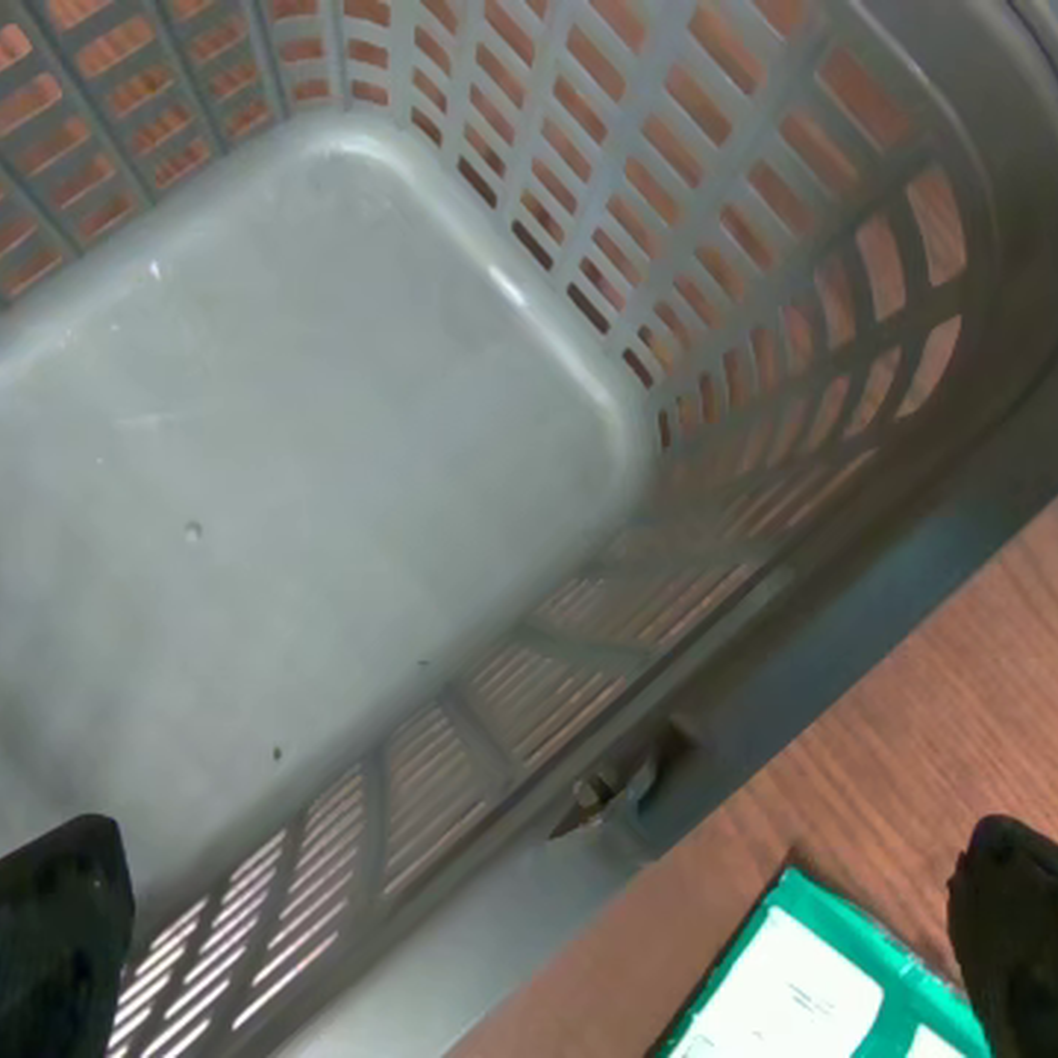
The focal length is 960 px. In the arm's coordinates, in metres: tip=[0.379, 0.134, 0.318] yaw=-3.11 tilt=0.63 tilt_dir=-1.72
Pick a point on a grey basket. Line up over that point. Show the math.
Grey basket: at (856, 268)
Where the gripper would land: (437, 730)
Offset right in the image ≈ 0.118 m
Offset up in the image ≈ 0.144 m
Image right, in the arm's axes = (cos(yaw), sin(yaw)) = (cos(-3.11), sin(-3.11)) = (-1.000, -0.032)
Image up, in the arm's axes = (-sin(yaw), cos(yaw)) = (0.032, -1.000)
Move = offset right · image right + offset up · image up = 0.118 · (-1.000, -0.032) + 0.144 · (0.032, -1.000) = (-0.113, -0.148) m
Target = tip + move = (0.379, 0.134) + (-0.113, -0.148) = (0.266, -0.014) m
Length of the move = √((-0.113)² + (-0.148)²) = 0.186 m
Lined up before moving (within 0.02 m)? 0.186 ≥ 0.02, so no
